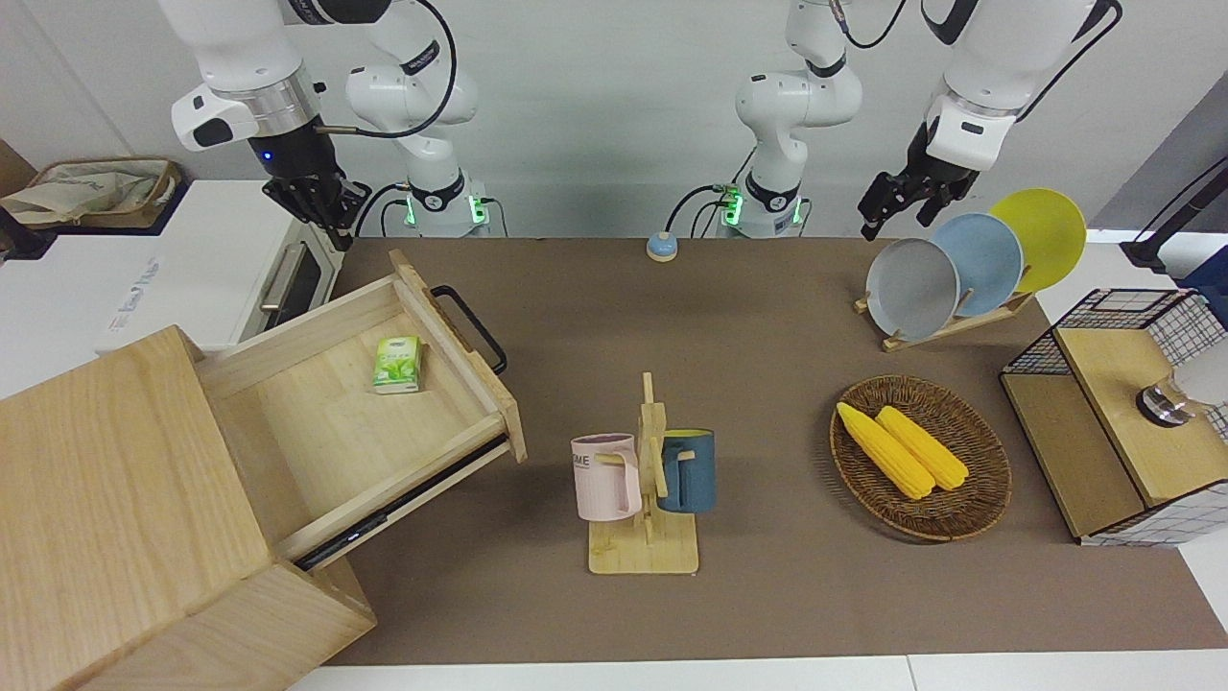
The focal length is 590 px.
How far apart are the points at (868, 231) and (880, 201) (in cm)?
6.1
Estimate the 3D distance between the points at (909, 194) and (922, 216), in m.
0.10
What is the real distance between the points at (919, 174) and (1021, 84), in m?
0.13
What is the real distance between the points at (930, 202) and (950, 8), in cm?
25.6
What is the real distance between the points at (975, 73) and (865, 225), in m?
0.22
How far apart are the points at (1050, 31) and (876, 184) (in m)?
0.22
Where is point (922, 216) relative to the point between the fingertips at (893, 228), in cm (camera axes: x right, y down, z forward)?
4.1, -1.8, 0.2
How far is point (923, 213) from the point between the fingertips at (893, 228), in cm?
4.6
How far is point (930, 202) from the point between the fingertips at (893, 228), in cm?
5.5
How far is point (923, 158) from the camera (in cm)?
68.0
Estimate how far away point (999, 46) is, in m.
0.56
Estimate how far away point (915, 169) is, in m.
0.69
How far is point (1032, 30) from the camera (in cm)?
53.4
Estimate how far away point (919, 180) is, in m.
0.71
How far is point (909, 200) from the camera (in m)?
0.72
